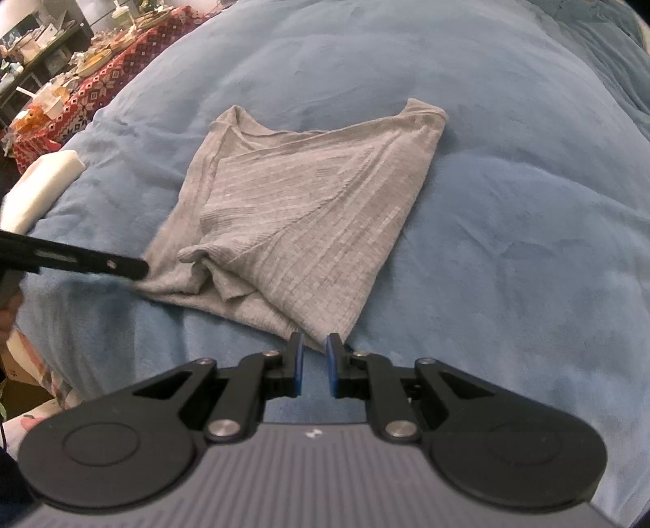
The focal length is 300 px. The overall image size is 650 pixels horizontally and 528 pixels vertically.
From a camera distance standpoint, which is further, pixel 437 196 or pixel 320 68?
pixel 320 68

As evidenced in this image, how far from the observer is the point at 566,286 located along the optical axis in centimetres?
15.9

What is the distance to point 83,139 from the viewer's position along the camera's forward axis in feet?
1.353

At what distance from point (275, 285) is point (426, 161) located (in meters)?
0.159

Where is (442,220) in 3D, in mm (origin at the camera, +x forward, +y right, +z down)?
(215, 91, -41)

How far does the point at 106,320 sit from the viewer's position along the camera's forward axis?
0.795 feet

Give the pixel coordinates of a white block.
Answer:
(40, 186)

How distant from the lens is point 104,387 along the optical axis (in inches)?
8.29

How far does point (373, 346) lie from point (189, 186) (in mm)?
227

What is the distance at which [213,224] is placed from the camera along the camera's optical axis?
0.242 meters

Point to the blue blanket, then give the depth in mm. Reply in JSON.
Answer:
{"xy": [508, 203], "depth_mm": 202}

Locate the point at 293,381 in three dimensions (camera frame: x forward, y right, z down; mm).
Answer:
(90, -9, 33)

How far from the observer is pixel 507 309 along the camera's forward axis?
0.173 meters

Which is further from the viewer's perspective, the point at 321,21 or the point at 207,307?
the point at 321,21

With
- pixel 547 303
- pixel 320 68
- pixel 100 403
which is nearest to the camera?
pixel 100 403

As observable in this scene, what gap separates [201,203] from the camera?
10.16 inches

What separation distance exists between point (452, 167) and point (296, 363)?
21.8 centimetres

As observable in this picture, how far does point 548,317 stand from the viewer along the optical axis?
0.158 m

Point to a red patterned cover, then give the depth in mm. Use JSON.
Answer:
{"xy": [103, 87], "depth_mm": 858}

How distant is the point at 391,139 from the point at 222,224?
161 millimetres
